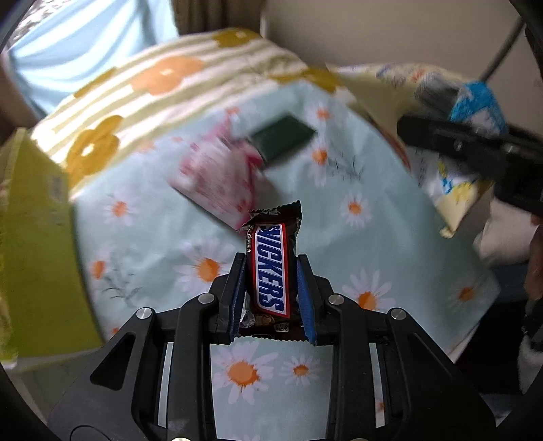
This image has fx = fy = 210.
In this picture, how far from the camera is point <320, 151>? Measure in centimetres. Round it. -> 24 centimeters
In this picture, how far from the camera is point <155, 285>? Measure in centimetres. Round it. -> 16 centimeters
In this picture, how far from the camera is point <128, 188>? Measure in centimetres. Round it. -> 21 centimeters
